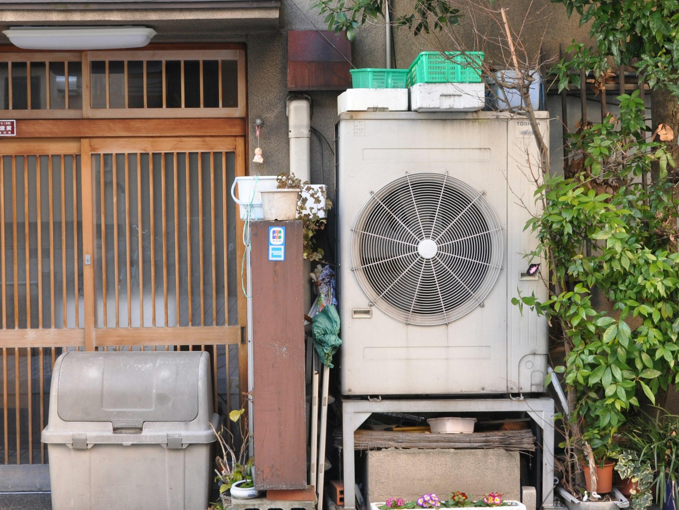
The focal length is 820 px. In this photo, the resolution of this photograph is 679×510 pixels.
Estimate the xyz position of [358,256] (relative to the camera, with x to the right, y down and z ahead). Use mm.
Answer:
(123, 13, 5574)

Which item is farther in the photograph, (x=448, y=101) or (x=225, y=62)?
(x=225, y=62)

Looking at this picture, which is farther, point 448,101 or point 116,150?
point 116,150

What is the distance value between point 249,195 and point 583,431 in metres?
2.82

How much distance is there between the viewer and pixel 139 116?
21.2 feet

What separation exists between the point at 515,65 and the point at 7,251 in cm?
419

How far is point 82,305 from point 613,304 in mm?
4100

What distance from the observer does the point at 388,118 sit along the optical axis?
5570 mm

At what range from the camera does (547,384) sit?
574 cm

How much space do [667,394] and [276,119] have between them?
12.2 feet

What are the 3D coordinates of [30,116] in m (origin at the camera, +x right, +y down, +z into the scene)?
(-2.47, -1.11, 6.40)

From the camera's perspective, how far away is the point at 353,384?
221 inches

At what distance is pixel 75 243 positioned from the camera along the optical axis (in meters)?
6.56

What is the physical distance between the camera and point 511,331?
18.8 feet

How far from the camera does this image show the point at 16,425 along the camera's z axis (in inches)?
258

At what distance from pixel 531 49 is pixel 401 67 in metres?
1.03

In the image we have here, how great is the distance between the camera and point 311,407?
19.6 ft

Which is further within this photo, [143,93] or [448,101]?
[143,93]

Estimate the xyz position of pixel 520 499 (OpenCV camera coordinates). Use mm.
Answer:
(1240, 1676, 5755)

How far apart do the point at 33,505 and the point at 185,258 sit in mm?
2241

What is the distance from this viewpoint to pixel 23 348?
21.5 feet
